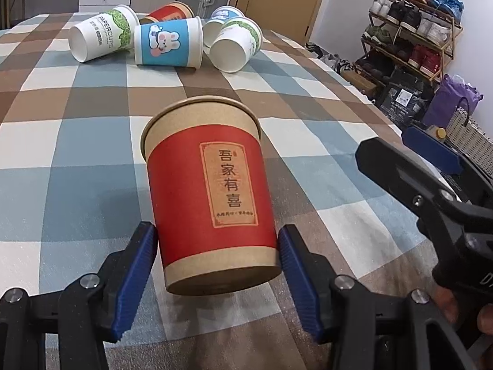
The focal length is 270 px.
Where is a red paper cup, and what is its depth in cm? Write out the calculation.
Location: (200, 149)
Edge pixels: (152, 203), (267, 186)
Size in pixels = √((267 - 152)² + (203 - 186)²) = 116 px
Real size ≈ 5.6 cm
Depth = focal length × real size / size in pixels = 270 × 5.6 / 116 = 13.0 cm
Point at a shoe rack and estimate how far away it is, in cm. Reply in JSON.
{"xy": [374, 17], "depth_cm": 231.4}
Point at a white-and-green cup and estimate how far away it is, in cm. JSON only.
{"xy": [107, 33], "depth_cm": 37.2}
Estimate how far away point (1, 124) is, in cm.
23.8
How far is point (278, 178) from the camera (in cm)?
27.9
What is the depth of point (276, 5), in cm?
303.6
